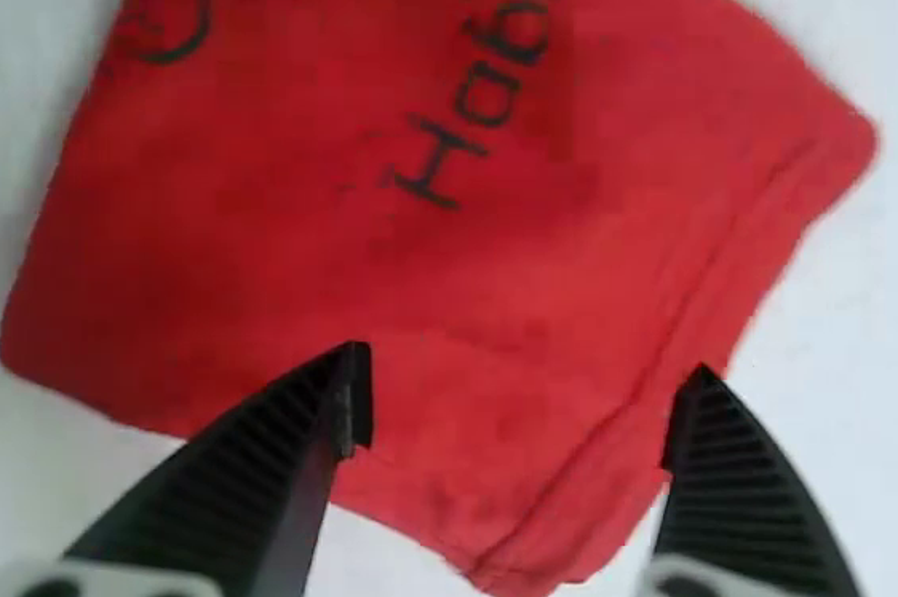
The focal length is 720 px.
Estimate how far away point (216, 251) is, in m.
0.165
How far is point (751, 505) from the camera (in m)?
0.092
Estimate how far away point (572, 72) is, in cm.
15.4
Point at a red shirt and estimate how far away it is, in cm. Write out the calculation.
Position in the image: (427, 217)
Opposite edges: (101, 59), (733, 354)
Apparent span = sqrt((733 - 101)^2 + (354 - 59)^2) = 697 px
Real span: about 16.2 cm
Distance = focal length * real span / apparent span = 720 * 16.2 / 697 = 16.7 cm
